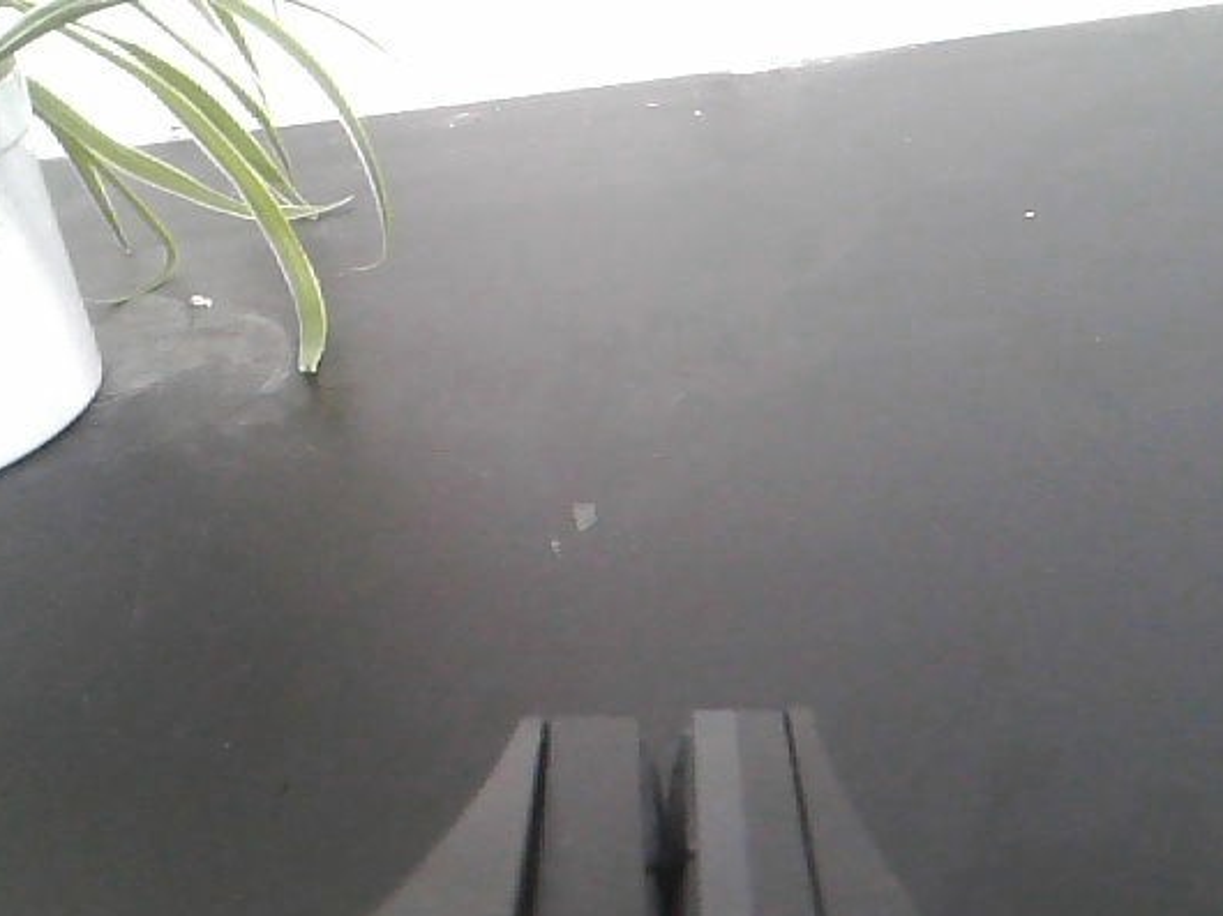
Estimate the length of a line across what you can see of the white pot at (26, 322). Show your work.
Real size ~ 13.7 cm
Endpoints: (26, 93), (26, 453)
Apparent size = 453 - 93 = 360 px
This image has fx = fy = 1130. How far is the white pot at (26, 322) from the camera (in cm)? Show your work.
Depth = focal length * real size / apparent size = 1130 * 13.7 / 360 = 43.0 cm
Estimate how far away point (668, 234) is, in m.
0.556
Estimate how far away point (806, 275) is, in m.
0.497
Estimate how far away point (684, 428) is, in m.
0.411
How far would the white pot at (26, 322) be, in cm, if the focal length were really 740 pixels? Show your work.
Depth = focal length * real size / apparent size = 740 * 13.7 / 360 = 28.2 cm
